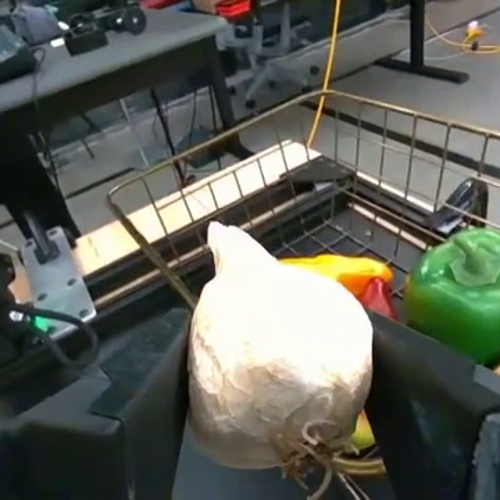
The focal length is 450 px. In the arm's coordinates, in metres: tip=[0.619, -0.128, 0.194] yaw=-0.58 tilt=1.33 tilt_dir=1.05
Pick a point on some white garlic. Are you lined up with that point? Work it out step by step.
White garlic: at (277, 353)
Where the gripper would land, going straight down: (279, 327)
Offset right in the image ≈ 0.000 m
Offset up in the image ≈ -0.020 m
Image right, in the arm's axes = (cos(yaw), sin(yaw)) = (cos(-0.58), sin(-0.58)) = (0.836, -0.548)
Image up, in the arm's axes = (-sin(yaw), cos(yaw)) = (0.548, 0.836)
Move = offset right × image right + offset up × image up = 0.000 × (0.836, -0.548) + (-0.020) × (0.548, 0.836) = (-0.011, -0.017) m
Goal = tip + move = (0.619, -0.128) + (-0.011, -0.017) = (0.608, -0.145) m
Length of the move = √((-0.011)² + (-0.017)²) = 0.02025 m
Lined up (within 0.02 m)? 0.02025 ≥ 0.02, so no
